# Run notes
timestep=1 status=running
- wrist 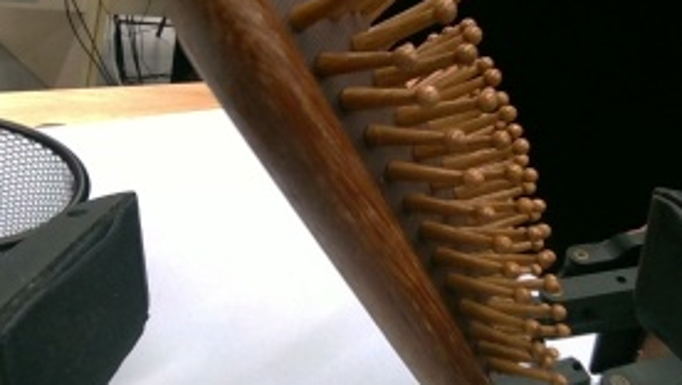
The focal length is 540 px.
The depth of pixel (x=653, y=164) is 1.08 metres.
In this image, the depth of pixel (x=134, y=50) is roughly 1.71 metres.
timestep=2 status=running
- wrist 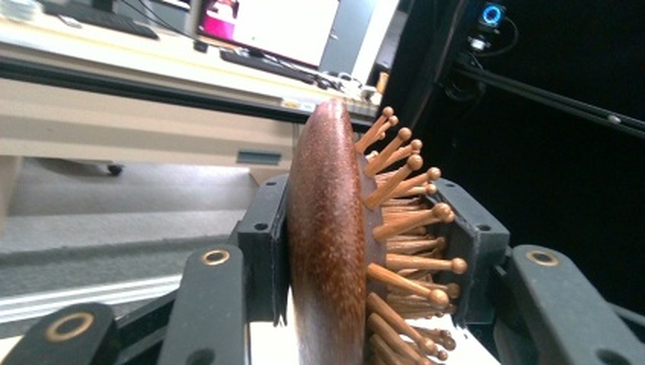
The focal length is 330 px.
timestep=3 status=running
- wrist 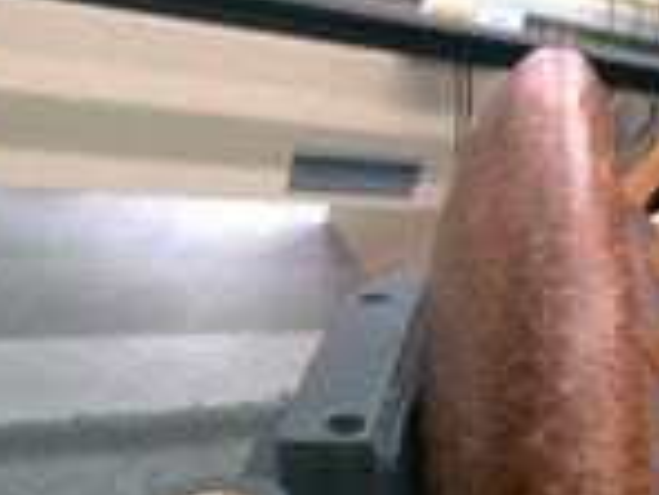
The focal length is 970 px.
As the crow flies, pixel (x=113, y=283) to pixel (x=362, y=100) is 0.62 metres.
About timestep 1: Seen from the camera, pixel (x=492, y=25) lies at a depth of 1.21 metres.
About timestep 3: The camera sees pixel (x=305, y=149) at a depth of 1.48 metres.
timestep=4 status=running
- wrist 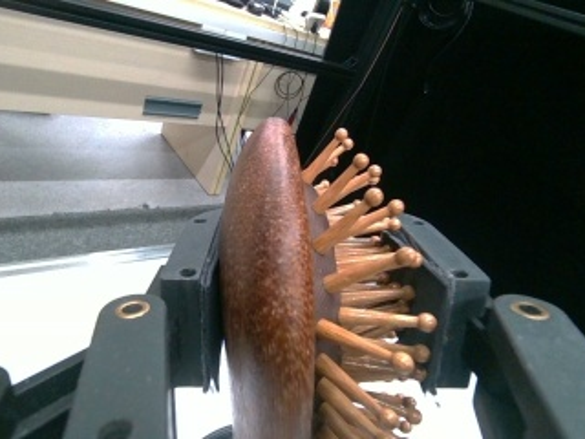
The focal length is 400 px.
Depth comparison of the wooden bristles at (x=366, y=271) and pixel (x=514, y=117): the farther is pixel (x=514, y=117).
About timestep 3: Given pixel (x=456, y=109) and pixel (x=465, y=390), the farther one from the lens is pixel (x=456, y=109).
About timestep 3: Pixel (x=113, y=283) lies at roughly 1.81 metres from the camera.
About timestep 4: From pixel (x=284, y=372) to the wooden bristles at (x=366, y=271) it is 0.03 metres.
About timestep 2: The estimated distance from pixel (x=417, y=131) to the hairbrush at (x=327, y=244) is 1.38 metres.
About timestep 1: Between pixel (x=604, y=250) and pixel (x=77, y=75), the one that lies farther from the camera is pixel (x=77, y=75).
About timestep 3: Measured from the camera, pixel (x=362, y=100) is 1.46 metres away.
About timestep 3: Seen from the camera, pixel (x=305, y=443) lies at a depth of 0.08 metres.
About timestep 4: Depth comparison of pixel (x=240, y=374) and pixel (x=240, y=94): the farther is pixel (x=240, y=94).
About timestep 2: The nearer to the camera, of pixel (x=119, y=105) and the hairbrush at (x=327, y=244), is the hairbrush at (x=327, y=244).
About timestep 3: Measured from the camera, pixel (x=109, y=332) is 1.68 metres away.
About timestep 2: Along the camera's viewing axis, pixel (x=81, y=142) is 1.14 metres out.
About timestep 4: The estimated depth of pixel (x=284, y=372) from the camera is 0.07 metres.
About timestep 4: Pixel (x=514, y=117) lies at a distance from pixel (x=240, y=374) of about 1.29 metres.
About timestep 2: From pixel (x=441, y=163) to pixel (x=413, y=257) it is 1.48 metres.
